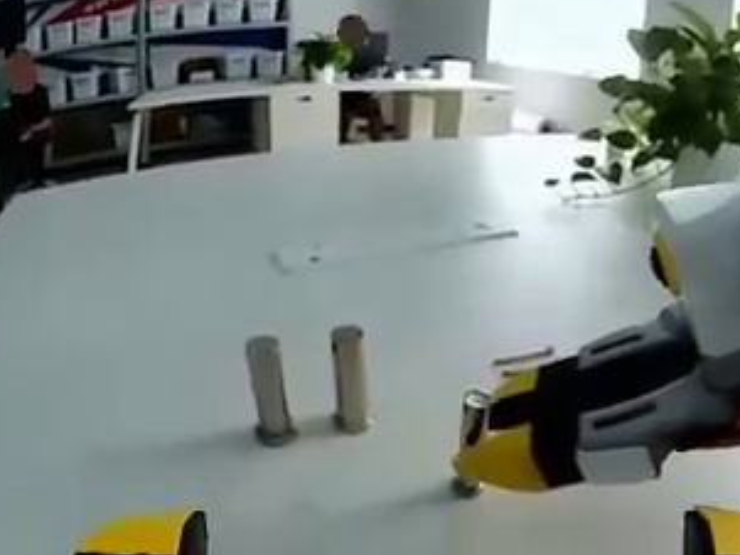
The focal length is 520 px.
(1) How much distance separates the camera from pixel (551, 25)?
Solution: Approximately 346.1 centimetres
(2) how far away is pixel (374, 151) from pixel (60, 320)
Solution: Approximately 78.2 centimetres
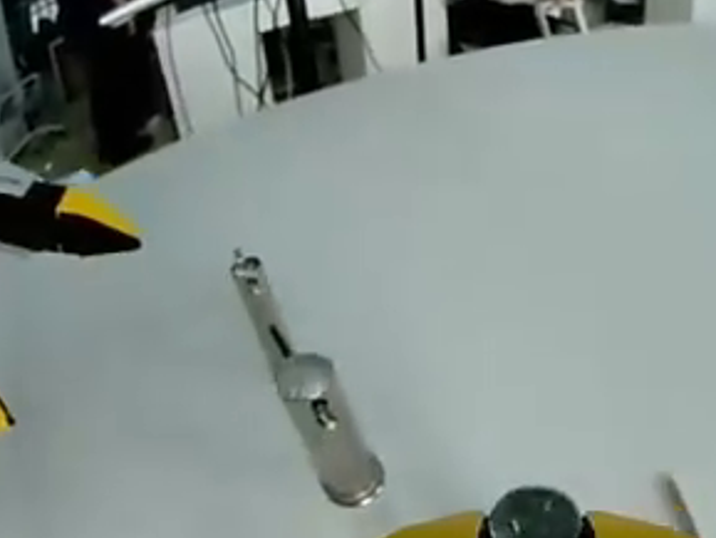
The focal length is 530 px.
(3) How much distance separates the camera from pixel (412, 58)?
Solution: Approximately 203.8 centimetres
(4) how far away is pixel (628, 383) from pixel (419, 412)
Solution: Approximately 9.2 centimetres
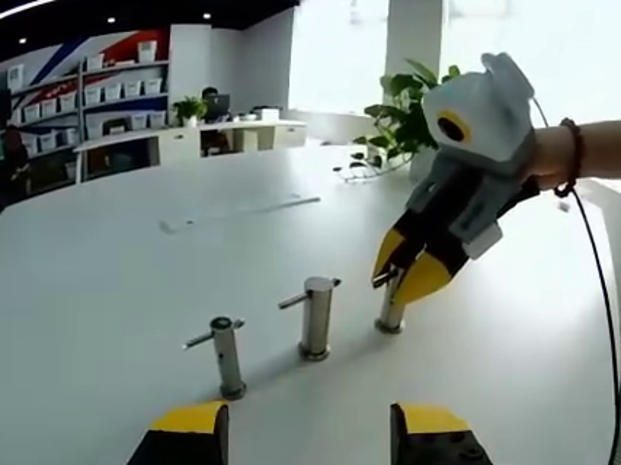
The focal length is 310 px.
(5) How much distance separates the camera from pixel (506, 433)?
Solution: Approximately 15.0 centimetres
(6) how far away is pixel (473, 138) from pixel (290, 416)
Solution: Approximately 21.7 centimetres
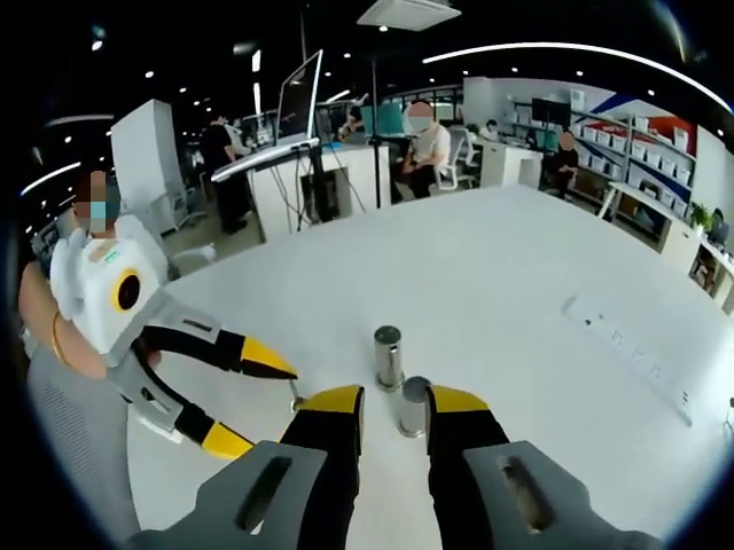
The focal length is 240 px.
(7) How much distance separates the camera from pixel (422, 299)?
Solution: Approximately 28.9 centimetres
(8) how far away is pixel (344, 211) from pixel (459, 252)
Solution: Approximately 185.9 centimetres
